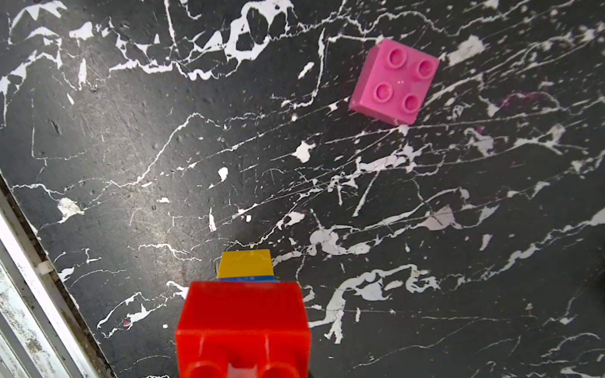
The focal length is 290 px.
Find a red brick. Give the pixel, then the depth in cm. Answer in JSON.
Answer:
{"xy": [243, 327], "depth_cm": 6.0}

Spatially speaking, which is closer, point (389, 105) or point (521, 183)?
point (389, 105)

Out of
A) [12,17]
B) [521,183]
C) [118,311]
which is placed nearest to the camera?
[12,17]

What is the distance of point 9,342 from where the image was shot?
165 mm

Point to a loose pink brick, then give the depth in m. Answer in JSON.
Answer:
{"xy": [393, 82], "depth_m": 0.161}

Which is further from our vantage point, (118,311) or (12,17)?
(118,311)

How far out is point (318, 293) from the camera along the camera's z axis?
196 millimetres

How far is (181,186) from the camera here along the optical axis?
6.64 inches

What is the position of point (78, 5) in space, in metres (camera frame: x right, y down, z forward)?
(-0.121, -0.093, 0.144)

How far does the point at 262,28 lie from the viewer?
0.163 metres

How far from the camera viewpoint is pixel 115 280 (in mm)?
170

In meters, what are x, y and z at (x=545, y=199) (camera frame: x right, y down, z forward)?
(0.146, 0.008, 0.210)

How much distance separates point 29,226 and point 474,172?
289 millimetres

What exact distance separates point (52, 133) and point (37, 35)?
0.049m

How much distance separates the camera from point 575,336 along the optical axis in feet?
0.765

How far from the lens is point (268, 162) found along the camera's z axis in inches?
6.92

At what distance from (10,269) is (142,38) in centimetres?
16.8

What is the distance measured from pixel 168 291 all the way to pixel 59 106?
0.410ft

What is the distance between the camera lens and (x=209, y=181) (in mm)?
171
